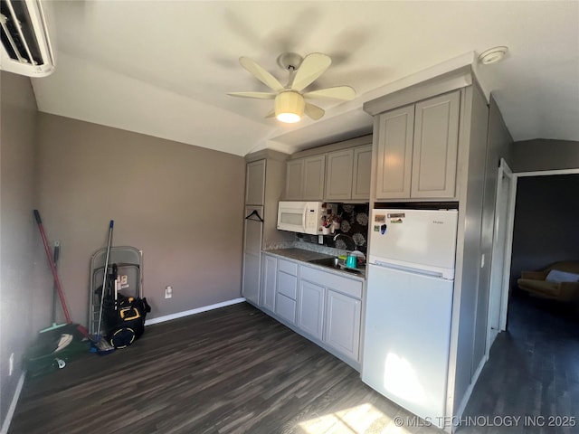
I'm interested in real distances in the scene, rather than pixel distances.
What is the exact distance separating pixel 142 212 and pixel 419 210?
2971mm

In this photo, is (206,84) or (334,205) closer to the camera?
(206,84)

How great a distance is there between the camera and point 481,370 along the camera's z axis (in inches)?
91.2

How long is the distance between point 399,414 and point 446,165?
1885 millimetres

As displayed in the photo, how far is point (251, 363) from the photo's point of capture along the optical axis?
229 centimetres

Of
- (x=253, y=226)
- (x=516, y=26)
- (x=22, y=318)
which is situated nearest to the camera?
(x=516, y=26)

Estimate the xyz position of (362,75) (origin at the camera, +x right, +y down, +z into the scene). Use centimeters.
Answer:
(56, -109, 183)

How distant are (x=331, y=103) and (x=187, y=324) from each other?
3.08 metres

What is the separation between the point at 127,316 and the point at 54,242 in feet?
3.37

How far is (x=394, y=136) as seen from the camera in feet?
6.26

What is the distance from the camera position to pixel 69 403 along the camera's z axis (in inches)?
68.7

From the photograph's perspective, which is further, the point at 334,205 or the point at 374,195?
the point at 334,205

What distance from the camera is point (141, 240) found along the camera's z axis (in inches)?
114

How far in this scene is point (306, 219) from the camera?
9.72 feet

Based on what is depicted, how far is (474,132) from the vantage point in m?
1.62

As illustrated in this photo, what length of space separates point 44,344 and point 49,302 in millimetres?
399

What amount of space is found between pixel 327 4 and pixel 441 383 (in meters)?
2.45

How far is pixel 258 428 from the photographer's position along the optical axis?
1622 mm

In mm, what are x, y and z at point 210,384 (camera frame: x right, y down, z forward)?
(-671, 1423, 2004)

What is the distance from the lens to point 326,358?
2.44 meters

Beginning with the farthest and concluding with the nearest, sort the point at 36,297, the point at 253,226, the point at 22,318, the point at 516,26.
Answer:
the point at 253,226, the point at 36,297, the point at 22,318, the point at 516,26

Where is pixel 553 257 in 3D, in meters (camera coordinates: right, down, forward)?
(5.16, 0.79, 4.62)
